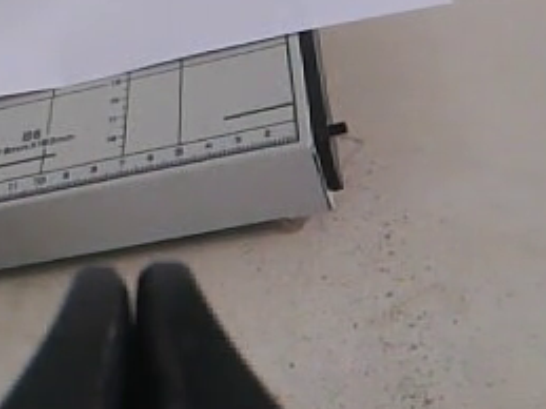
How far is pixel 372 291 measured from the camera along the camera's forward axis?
337mm

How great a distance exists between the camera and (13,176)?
1.169 feet

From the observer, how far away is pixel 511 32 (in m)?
0.401

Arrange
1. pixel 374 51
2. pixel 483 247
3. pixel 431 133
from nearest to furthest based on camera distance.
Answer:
pixel 483 247, pixel 431 133, pixel 374 51

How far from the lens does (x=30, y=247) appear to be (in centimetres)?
36.4

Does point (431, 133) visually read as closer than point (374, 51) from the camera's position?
Yes

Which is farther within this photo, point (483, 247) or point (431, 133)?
point (431, 133)

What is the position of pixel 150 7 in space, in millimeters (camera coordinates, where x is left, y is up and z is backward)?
(47, 77, -400)

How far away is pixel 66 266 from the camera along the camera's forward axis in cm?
37.6

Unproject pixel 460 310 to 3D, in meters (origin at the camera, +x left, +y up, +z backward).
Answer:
(-0.054, -0.030, -0.325)

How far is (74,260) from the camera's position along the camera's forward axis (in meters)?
0.376

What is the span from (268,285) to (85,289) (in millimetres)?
240

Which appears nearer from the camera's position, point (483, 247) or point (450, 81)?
point (483, 247)

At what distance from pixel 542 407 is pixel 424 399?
0.100ft

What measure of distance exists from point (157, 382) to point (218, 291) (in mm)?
259

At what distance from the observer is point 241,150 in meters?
0.337

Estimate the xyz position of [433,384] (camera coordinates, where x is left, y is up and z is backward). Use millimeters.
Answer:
(-44, -49, -312)

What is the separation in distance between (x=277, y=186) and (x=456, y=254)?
2.31 inches

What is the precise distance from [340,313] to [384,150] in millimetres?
69

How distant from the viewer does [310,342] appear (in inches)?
12.99

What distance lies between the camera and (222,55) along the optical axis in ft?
1.215

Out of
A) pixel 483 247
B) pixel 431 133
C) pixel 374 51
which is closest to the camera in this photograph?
pixel 483 247

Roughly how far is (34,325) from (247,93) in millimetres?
109
